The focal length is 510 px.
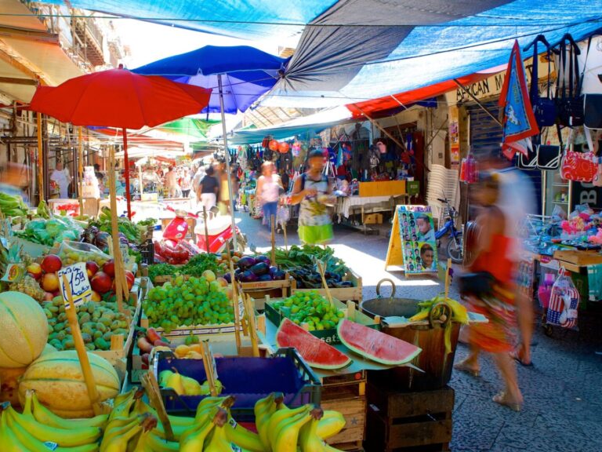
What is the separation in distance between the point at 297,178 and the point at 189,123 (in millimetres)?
8006

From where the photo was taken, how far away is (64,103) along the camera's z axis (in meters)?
6.19

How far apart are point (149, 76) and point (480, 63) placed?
4.71m

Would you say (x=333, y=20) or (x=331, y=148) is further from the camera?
(x=331, y=148)

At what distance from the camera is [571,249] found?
6157 millimetres

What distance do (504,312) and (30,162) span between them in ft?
56.9

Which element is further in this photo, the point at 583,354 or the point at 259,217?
the point at 259,217

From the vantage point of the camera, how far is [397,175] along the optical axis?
14.3 meters

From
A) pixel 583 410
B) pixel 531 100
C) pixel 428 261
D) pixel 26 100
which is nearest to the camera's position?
pixel 583 410

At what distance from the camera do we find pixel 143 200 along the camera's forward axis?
684 inches

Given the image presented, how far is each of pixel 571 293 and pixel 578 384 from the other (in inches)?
52.9

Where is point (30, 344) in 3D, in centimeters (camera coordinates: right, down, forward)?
(-115, 50, 212)

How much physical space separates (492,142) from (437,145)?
2169mm

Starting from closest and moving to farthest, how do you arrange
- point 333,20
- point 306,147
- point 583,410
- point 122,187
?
point 583,410, point 333,20, point 306,147, point 122,187

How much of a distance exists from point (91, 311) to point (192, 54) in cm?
411

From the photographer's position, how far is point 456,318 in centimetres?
372

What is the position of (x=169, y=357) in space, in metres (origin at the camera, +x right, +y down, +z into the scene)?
(-0.66, 0.66, 2.52)

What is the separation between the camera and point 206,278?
14.6 feet

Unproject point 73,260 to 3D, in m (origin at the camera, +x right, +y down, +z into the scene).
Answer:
(-1.95, 0.30, 4.29)

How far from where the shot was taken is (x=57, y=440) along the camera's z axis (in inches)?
66.5

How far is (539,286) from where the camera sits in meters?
6.60

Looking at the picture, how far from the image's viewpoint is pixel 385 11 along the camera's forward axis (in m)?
4.79

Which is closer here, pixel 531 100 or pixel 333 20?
pixel 333 20
